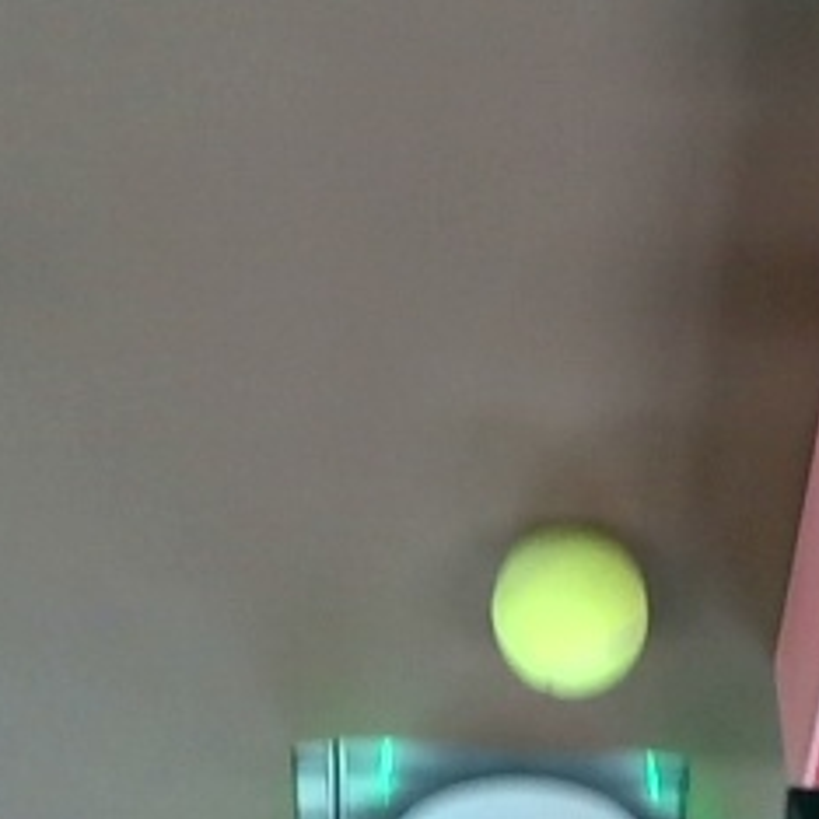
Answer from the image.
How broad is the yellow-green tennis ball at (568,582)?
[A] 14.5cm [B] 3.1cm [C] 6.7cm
[C]
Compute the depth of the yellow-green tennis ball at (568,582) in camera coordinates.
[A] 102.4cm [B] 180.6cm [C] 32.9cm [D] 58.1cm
[D]
